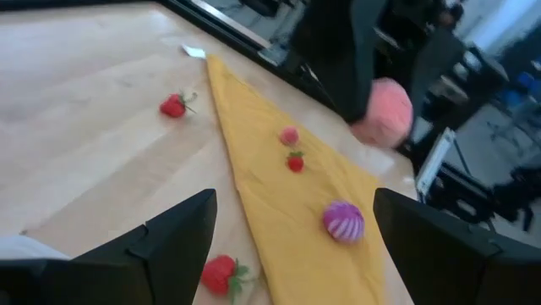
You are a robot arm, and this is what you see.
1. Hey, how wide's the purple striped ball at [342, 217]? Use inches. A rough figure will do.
2 in
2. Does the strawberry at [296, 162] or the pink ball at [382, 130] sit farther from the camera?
the strawberry
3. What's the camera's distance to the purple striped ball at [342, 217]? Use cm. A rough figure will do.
34 cm
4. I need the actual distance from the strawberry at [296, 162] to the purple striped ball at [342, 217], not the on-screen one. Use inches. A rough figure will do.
4 in
